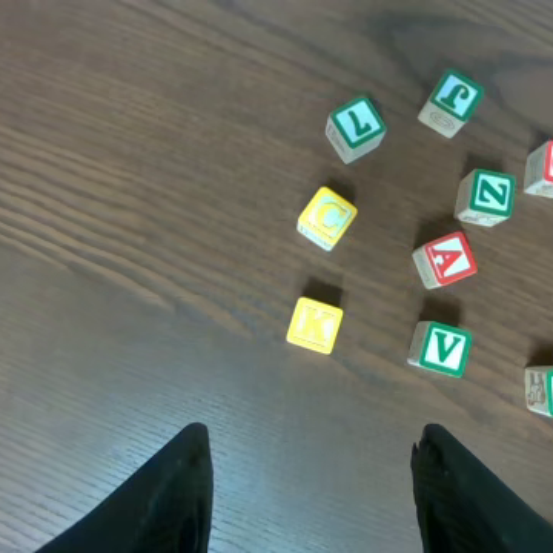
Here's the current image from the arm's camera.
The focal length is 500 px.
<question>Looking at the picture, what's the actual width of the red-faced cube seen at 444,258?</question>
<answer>It's about 3.8 cm across.</answer>
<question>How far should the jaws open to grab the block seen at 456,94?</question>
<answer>About 3.1 cm across.</answer>
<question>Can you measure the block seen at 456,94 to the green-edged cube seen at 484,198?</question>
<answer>Roughly 7.6 cm in a straight line.</answer>
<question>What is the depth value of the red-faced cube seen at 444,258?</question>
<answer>Estimated at 33.1 cm.</answer>
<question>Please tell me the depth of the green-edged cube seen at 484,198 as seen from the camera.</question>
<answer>The camera is 33.7 cm from the green-edged cube seen at 484,198.</answer>
